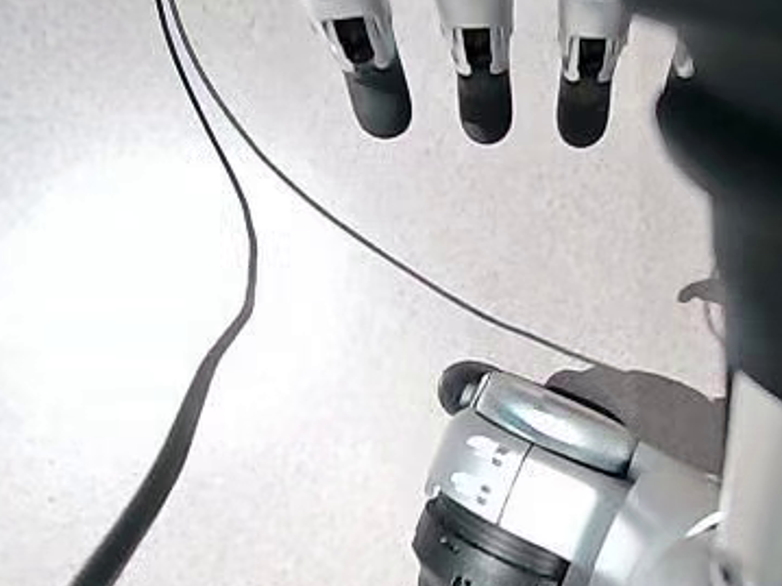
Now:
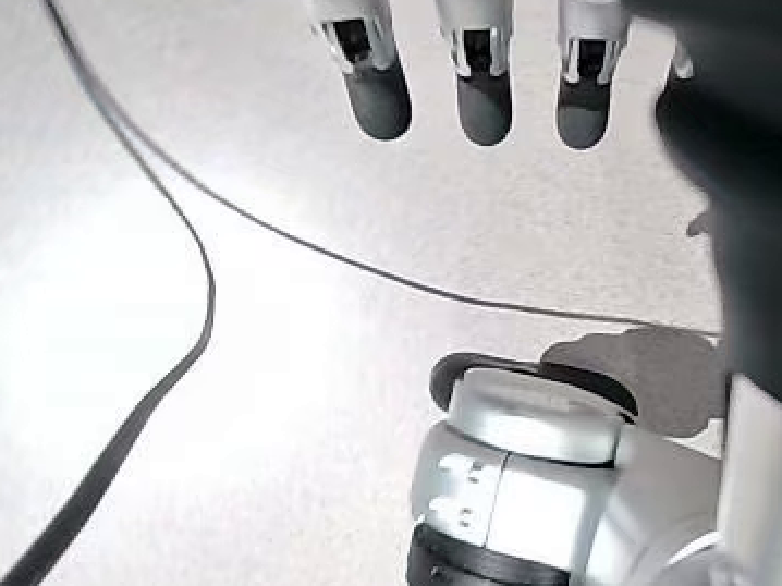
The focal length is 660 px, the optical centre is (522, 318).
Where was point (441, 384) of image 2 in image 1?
[450, 388]
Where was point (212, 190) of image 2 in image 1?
[277, 167]
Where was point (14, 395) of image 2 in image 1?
[42, 319]
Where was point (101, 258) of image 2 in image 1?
[154, 206]
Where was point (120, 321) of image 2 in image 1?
[159, 269]
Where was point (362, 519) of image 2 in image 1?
[348, 503]
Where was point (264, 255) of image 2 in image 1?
[307, 234]
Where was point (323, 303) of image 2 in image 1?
[353, 289]
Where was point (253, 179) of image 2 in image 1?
[312, 161]
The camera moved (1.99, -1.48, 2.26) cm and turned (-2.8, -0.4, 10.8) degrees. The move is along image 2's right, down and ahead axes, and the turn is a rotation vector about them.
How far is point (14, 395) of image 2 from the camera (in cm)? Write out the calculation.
Same point in image 1: (42, 319)
Lens distortion: too large to triangulate
Estimated depth: about 56.9 cm
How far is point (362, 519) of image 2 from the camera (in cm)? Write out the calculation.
Same point in image 1: (348, 503)
Lens distortion: small
With the camera's turn undone = (348, 503) rotated by (2.8, 0.4, -10.8) degrees = (389, 497)
Disparity in x = 389 - 362 = 27 px
Pixels from centre = 389 - 522 = -133 px
Depth = (focal length * move right - pixels from centre * move ahead) / disparity = (660 * 1.99 - (-133) * 2.26) / 27 = (1313.4 - (-300.58)) / 27 = 1613.98 / 27 = 59.8 cm
